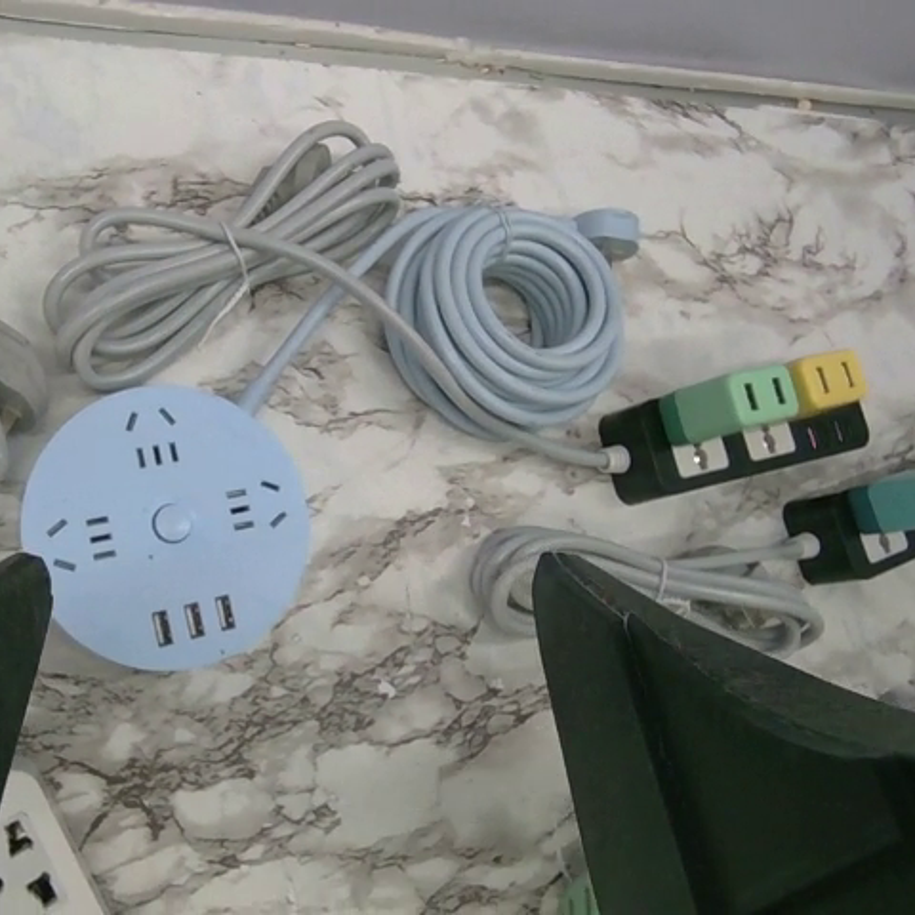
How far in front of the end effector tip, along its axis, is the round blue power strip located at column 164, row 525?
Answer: About 4.0 in, forward only.
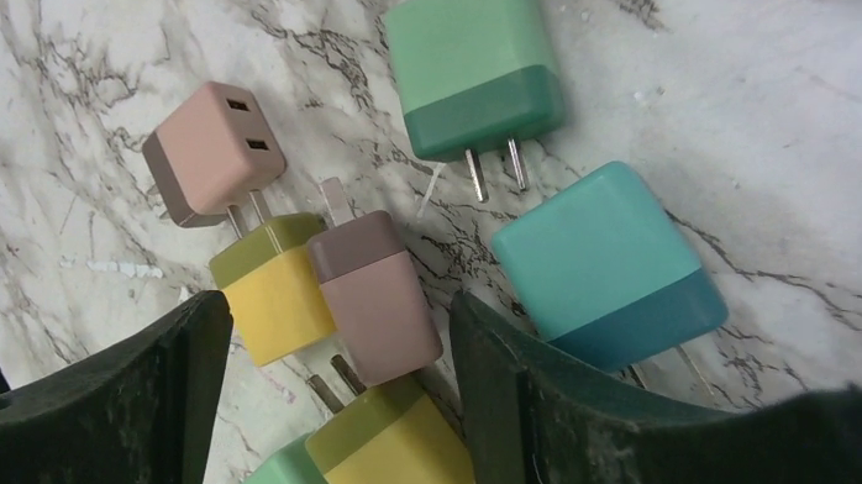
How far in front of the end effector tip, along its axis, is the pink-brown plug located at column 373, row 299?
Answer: About 0.4 in, forward only.
